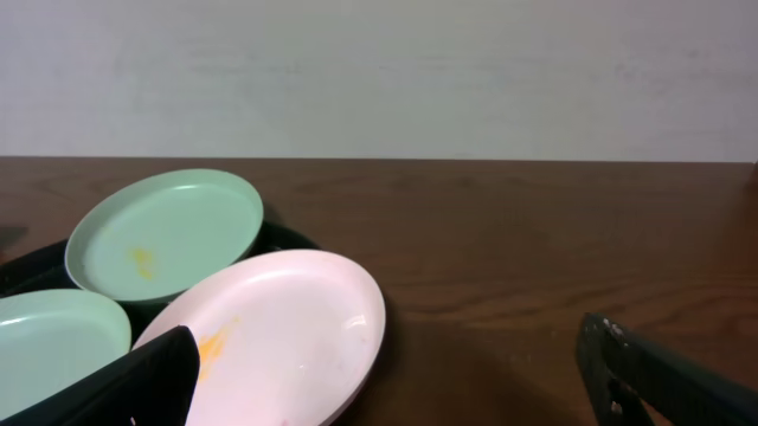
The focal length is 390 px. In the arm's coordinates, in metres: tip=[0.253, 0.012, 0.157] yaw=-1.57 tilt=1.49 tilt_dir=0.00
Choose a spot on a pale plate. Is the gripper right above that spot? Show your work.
Pale plate: at (282, 317)
Spot straight below the gripper: below the image
Offset right in the image ≈ -0.075 m
Offset up in the image ≈ 0.155 m
Image right, in the arm's axes = (cos(yaw), sin(yaw)) = (cos(-1.57), sin(-1.57)) = (0.001, -1.000)
Image up, in the arm's axes = (-sin(yaw), cos(yaw)) = (1.000, 0.001)
Move = offset right * image right + offset up * image up = -0.075 * (0.001, -1.000) + 0.155 * (1.000, 0.001) = (0.155, 0.075) m
Target = tip + move = (0.253, 0.012) + (0.155, 0.075) = (0.408, 0.087) m
Length of the move = sqrt(0.155^2 + 0.075^2) = 0.172 m
Lined up (within 0.02 m)? 0.172 >= 0.02, so no
